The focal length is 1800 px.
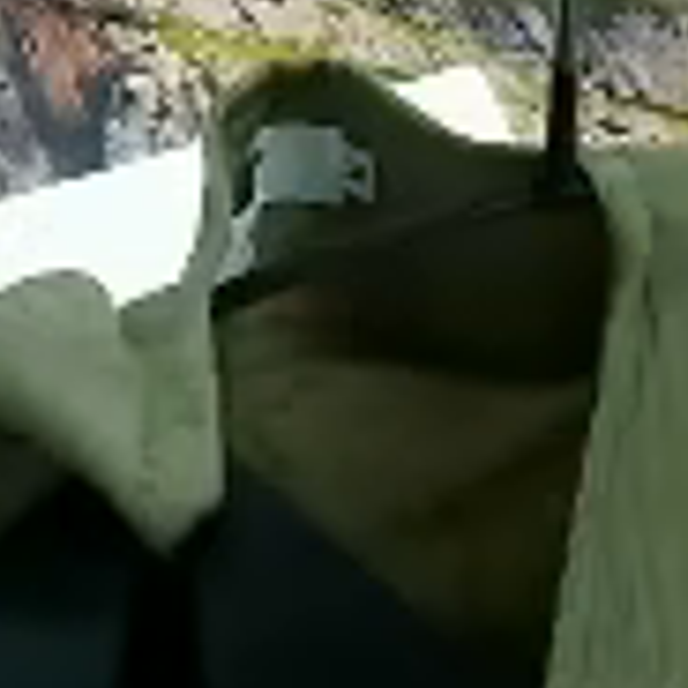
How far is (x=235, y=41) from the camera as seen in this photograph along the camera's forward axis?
2.185 feet

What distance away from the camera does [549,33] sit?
27.74 inches

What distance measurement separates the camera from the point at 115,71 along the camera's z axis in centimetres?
64.8

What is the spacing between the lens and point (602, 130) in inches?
28.02
